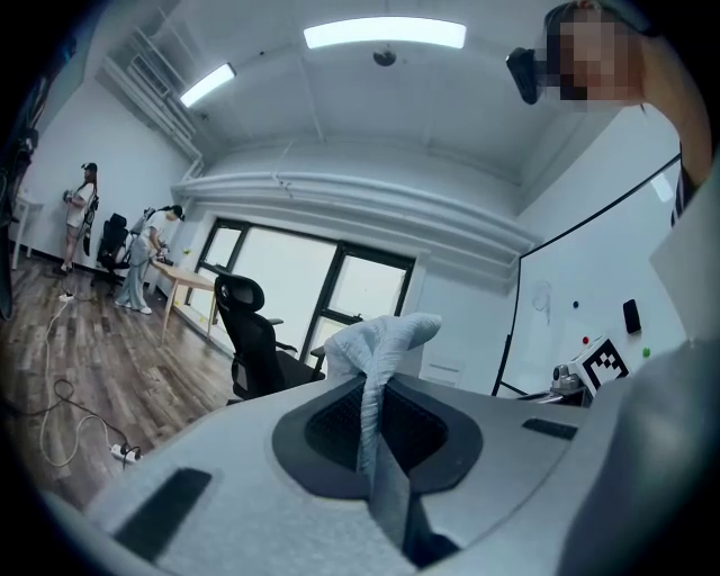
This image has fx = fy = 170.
camera range gap the spot at pixel column 320, row 317 over the spot at pixel column 519, row 339	1.09 m
the spot at pixel column 334, row 159 z-depth	1.85 m
viewer distance to the spot at pixel column 262, row 233	2.29 m
lens-to-spot at pixel column 222, row 323 distance	2.14 m
camera depth of the spot at pixel column 284, row 268	2.14 m
lens-to-spot at pixel column 288, row 297 distance	2.06 m
